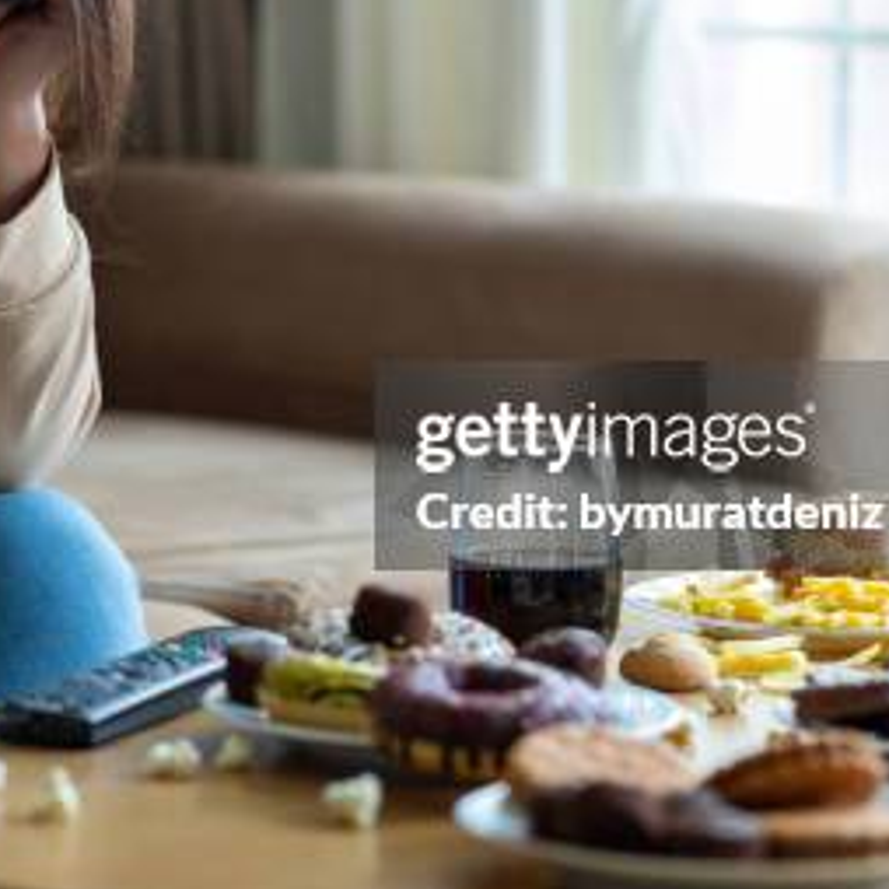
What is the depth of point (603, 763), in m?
2.26
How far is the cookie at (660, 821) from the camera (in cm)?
218.9
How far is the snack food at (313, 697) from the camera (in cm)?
240.2
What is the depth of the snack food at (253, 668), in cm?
245.1
